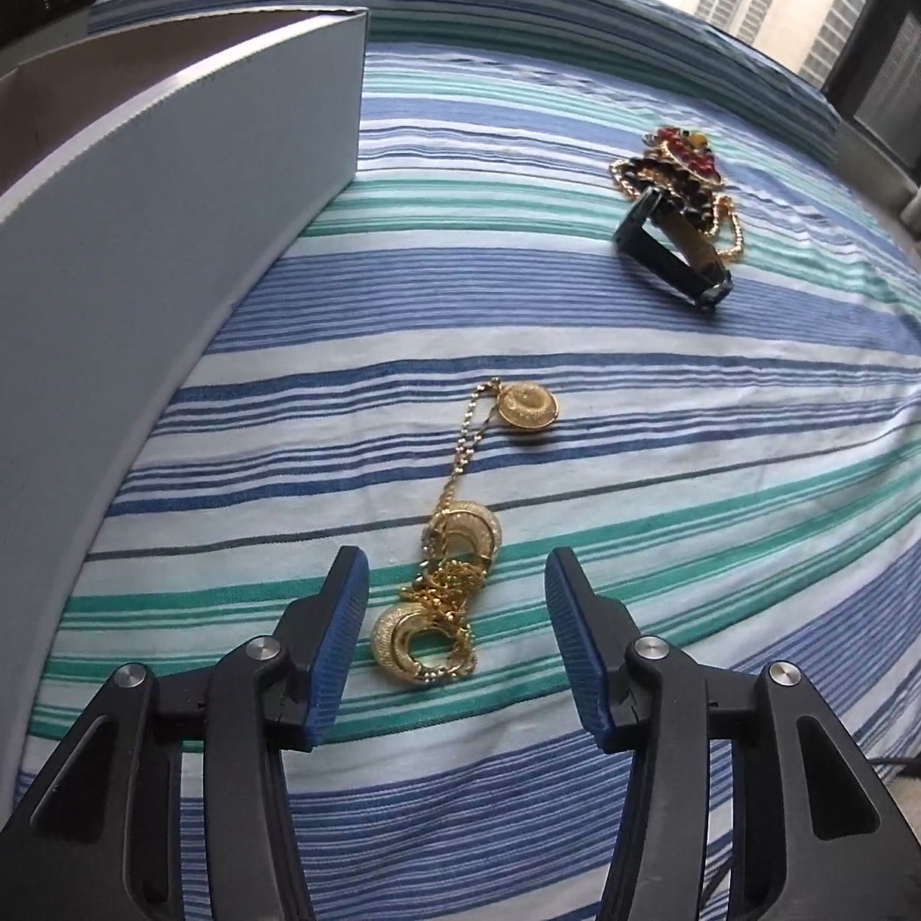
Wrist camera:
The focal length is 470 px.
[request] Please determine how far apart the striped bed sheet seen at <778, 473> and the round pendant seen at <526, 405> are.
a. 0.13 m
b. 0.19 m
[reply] a.
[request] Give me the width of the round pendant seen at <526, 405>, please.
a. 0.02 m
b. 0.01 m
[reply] a.
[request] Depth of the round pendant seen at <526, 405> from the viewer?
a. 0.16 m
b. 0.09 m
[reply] a.
